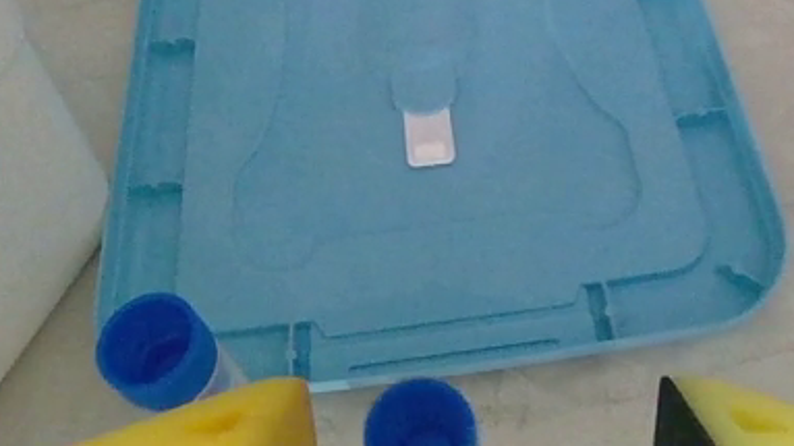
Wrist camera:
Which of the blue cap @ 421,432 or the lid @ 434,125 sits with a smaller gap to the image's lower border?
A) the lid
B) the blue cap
B) the blue cap
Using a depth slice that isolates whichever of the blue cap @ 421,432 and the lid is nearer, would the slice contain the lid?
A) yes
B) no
B) no
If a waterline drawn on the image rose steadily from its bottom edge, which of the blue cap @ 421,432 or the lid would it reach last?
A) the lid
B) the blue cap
A) the lid
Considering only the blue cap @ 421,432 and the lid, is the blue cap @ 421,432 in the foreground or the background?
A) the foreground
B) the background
A) the foreground
